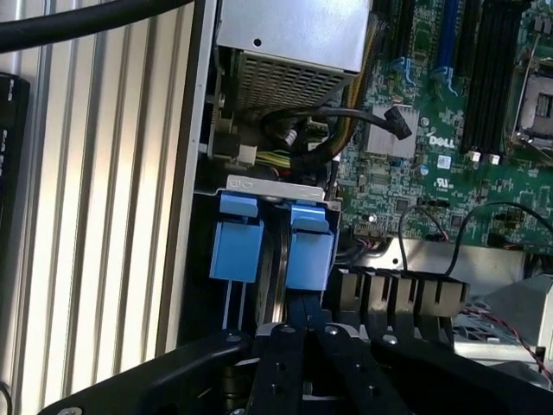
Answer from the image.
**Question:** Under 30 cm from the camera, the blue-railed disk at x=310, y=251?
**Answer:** yes

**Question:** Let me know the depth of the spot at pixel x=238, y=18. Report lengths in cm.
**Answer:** 13.7 cm or so.

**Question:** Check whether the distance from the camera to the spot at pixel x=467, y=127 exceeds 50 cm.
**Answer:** no

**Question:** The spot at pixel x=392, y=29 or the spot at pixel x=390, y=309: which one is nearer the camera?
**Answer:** The spot at pixel x=390, y=309.

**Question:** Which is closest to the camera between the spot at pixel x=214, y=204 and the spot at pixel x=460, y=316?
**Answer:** The spot at pixel x=214, y=204 is the nearer one.

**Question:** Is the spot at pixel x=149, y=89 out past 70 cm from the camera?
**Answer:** no

